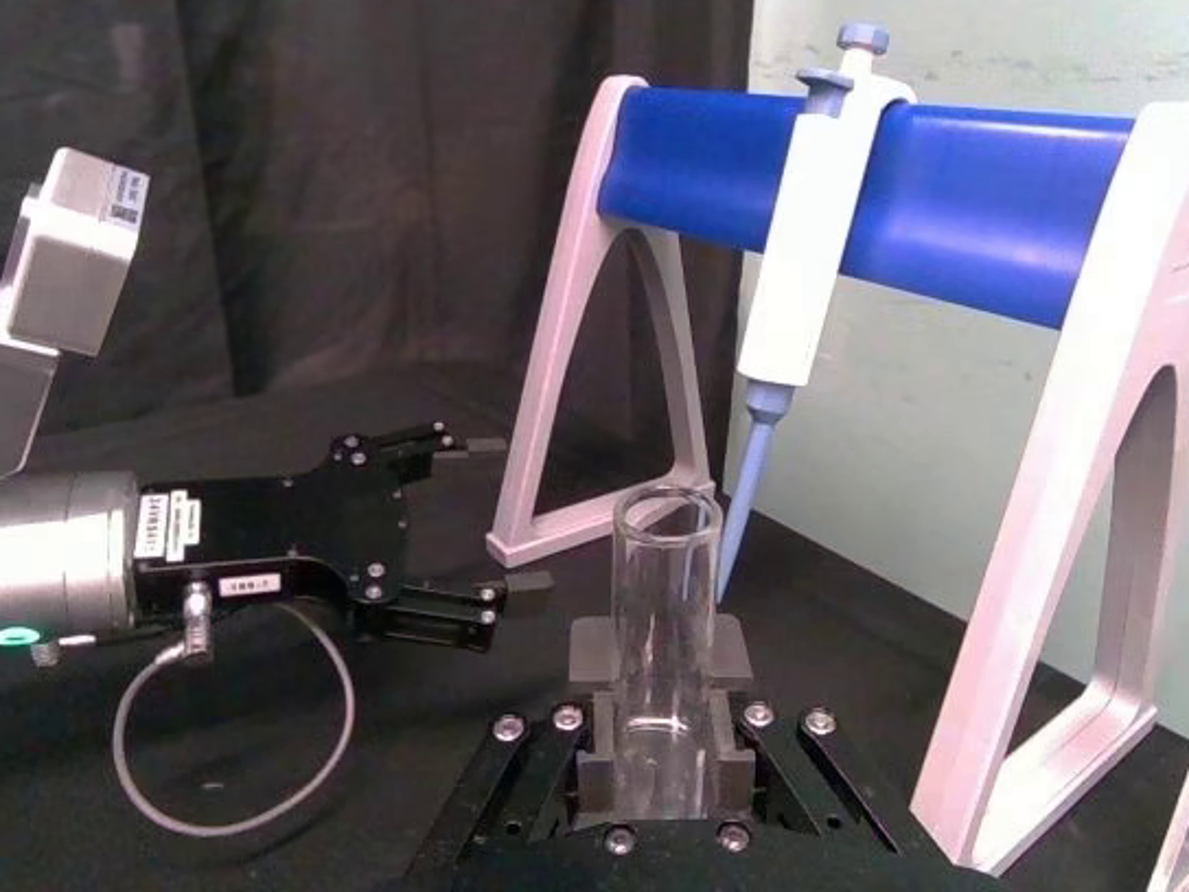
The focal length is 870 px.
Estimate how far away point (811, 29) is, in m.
0.81
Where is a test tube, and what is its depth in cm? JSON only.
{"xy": [666, 524], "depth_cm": 14.1}
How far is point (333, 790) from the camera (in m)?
0.35
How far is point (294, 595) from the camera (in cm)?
32.7
